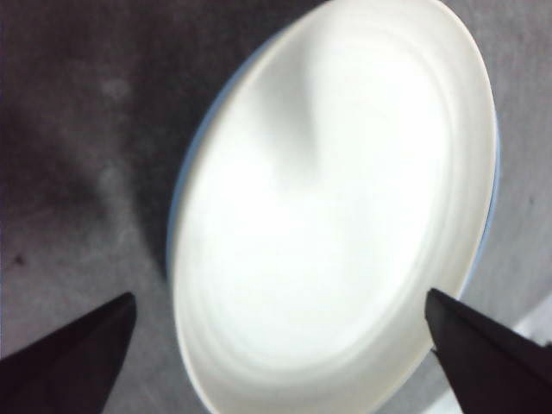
Q1. camera to the white plate at (336, 216) distance pls
[metres]
A1. 0.196 m.

Q2. which one is more distant point (234, 373) or point (197, 178)
A2. Point (234, 373).

Q3. What is the true 3D distance from the white plate at (336, 216) to point (271, 20), in metres?
A3. 0.094 m.

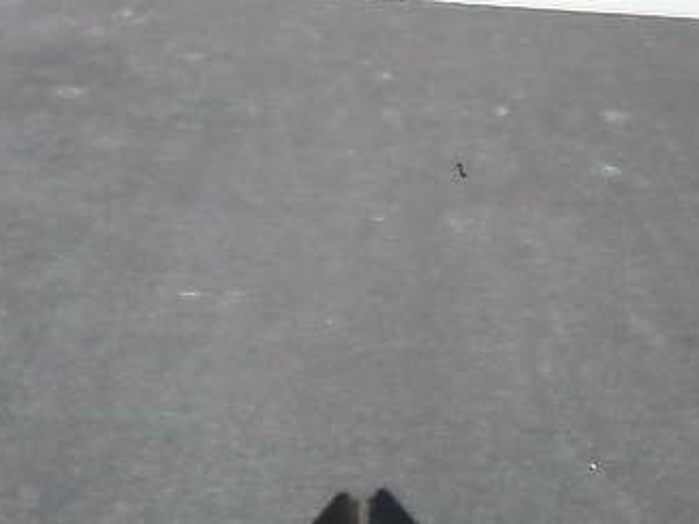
Q4. camera to point (24, 518) distance pls
[metres]
A4. 0.274 m.

Q5. which one is more distant point (387, 146) or point (608, 505)
A5. Point (387, 146).

Q6. What is the true 3D distance from point (387, 146) to point (482, 490), in metres?
A6. 0.246 m.

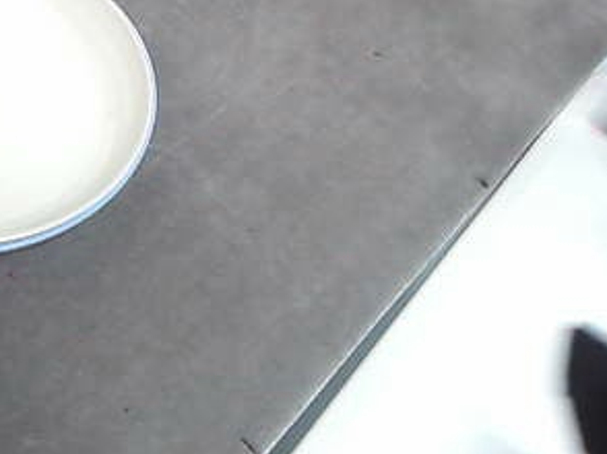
Q7. camera to the blue plate at (108, 197) distance pls
[metres]
A7. 0.478 m.

Q8. What is the true 3D distance from the blue plate at (108, 197) to point (98, 444), in metres?
A8. 0.123 m.

